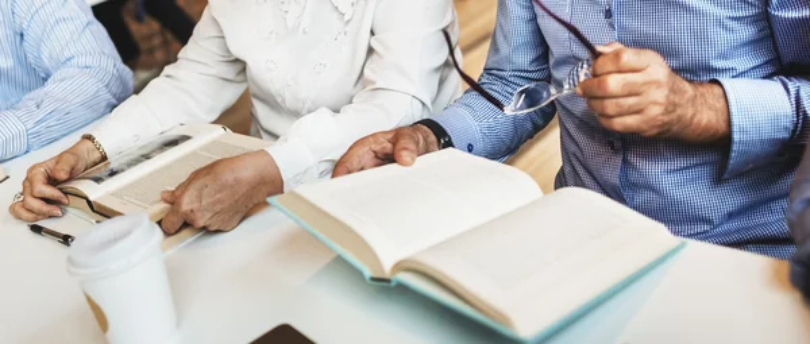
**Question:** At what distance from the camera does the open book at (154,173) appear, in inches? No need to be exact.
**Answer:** 46

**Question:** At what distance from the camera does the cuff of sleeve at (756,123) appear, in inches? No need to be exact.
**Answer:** 39

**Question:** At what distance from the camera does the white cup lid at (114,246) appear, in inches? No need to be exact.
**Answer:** 32

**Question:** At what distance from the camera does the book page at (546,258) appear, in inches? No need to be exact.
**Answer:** 32

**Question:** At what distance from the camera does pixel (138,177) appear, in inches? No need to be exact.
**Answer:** 45

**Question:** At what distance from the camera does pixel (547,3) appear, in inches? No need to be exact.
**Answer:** 46

